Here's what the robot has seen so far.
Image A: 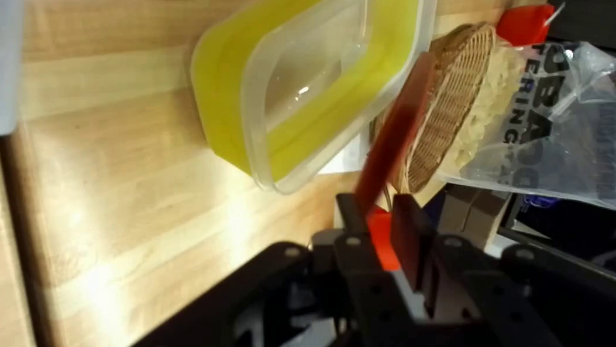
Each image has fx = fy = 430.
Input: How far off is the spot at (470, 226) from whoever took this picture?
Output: 1998 mm
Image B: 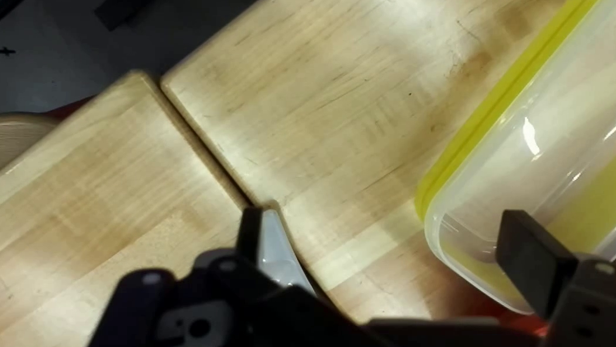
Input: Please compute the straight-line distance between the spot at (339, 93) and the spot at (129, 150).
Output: 158 mm
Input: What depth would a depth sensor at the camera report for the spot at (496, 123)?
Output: 250 mm
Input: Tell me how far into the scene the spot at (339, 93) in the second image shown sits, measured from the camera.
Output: 305 mm
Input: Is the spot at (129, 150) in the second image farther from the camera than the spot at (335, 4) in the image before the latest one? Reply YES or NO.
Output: YES
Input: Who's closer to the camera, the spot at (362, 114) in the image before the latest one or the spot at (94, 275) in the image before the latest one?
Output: The spot at (94, 275) in the image before the latest one
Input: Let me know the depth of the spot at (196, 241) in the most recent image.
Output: 331 mm
